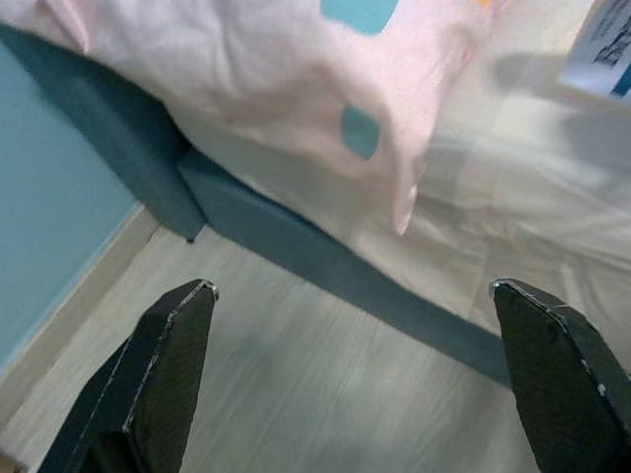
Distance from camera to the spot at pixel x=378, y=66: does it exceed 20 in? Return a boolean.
False
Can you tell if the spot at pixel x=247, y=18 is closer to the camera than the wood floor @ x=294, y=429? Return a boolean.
True
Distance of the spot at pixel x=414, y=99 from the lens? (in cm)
~30.7 cm
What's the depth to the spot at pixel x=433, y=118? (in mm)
~315 mm
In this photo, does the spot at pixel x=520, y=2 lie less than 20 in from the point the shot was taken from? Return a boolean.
True
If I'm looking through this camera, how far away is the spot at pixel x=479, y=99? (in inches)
~13.6 in
